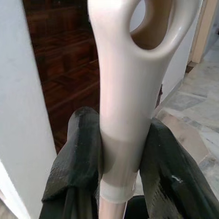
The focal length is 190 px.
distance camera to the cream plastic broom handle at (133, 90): 6.0 cm
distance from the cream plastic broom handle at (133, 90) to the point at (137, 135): 2.0 cm
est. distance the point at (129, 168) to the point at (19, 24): 39.2 cm
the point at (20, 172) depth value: 49.0 cm
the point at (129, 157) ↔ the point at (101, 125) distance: 1.9 cm
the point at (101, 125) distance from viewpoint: 7.3 cm
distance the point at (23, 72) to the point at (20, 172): 27.0 cm
